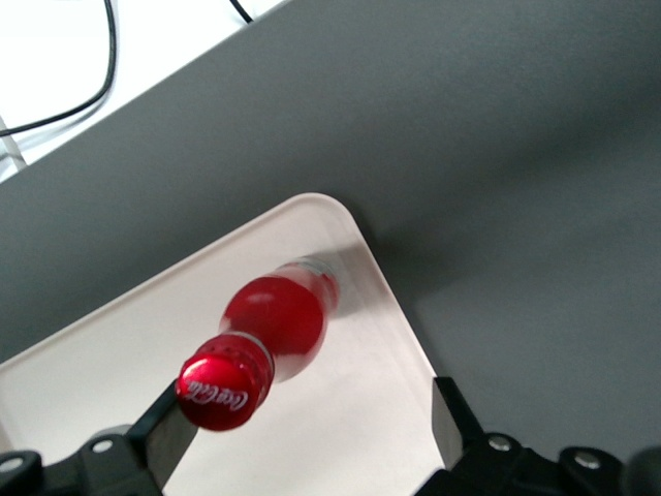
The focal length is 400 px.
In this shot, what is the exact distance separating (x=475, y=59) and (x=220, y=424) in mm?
279

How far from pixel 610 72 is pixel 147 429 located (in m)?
0.33

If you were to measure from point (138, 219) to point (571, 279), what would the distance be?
0.33m

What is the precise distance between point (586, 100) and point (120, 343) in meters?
0.40

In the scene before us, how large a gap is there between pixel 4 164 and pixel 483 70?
1.317 ft

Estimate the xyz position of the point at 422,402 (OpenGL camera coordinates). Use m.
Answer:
(0.065, -0.115, -0.295)

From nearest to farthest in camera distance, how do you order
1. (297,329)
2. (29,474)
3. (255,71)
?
(29,474)
(297,329)
(255,71)

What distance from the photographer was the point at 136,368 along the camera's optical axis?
32.5 centimetres

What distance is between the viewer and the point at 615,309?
0.28 metres

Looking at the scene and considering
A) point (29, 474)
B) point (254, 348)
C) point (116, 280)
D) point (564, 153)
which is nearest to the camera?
point (29, 474)

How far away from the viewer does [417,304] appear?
11.59 inches

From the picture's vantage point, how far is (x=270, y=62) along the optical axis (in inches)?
11.69

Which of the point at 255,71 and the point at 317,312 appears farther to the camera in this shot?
the point at 255,71

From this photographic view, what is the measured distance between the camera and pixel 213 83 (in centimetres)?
30.3

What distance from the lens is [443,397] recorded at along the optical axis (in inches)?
4.71

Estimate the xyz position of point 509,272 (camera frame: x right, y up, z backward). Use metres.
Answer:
(0.125, -0.017, -0.285)

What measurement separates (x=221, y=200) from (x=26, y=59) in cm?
21.5

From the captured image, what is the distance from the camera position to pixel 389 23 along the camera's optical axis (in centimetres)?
28.5

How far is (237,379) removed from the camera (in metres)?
0.12

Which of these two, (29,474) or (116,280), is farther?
(116,280)

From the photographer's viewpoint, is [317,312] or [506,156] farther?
[506,156]

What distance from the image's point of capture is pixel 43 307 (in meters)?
0.33

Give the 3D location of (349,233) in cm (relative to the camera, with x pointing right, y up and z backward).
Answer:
(1.0, 1.1, -29.5)
